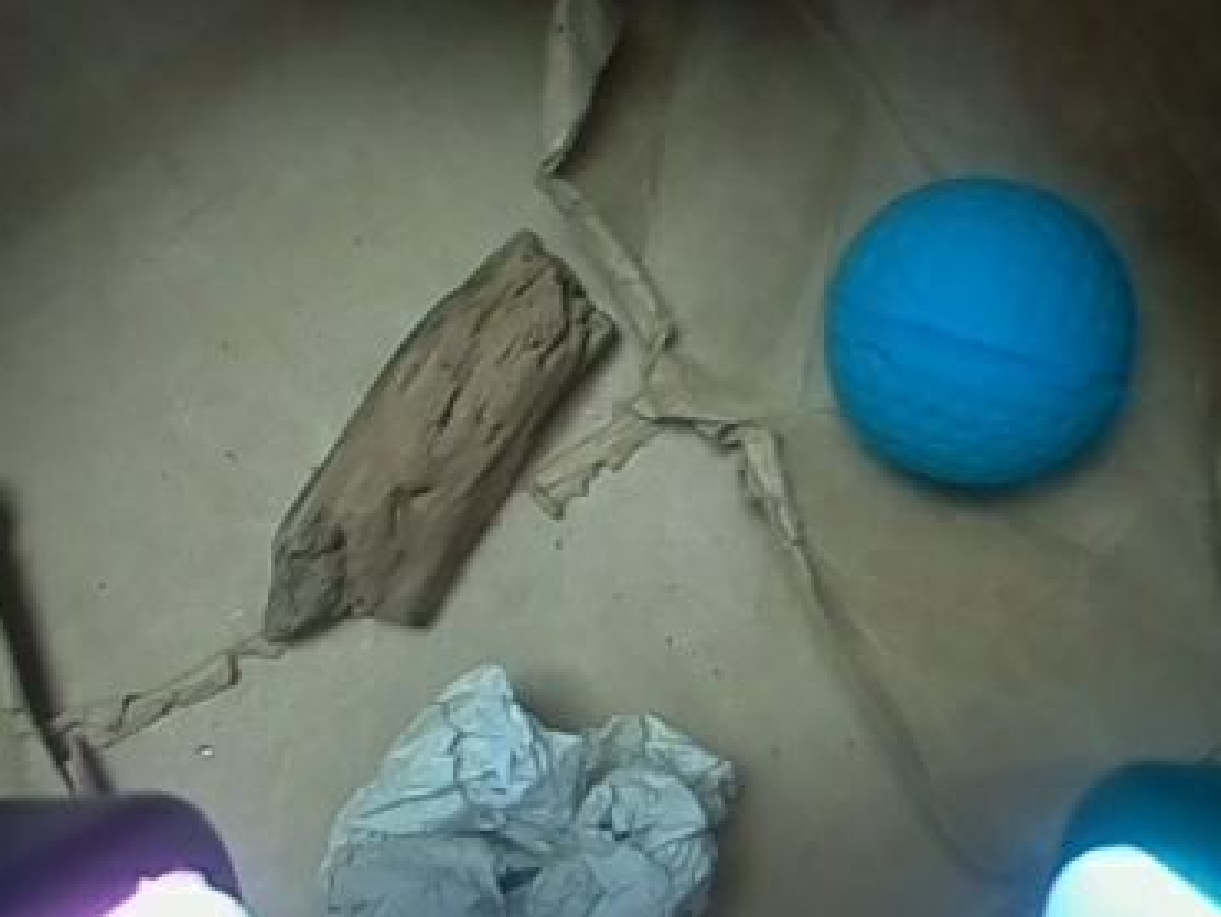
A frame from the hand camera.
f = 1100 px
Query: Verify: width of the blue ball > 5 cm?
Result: no
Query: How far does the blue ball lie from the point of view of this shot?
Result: about 13.5 cm
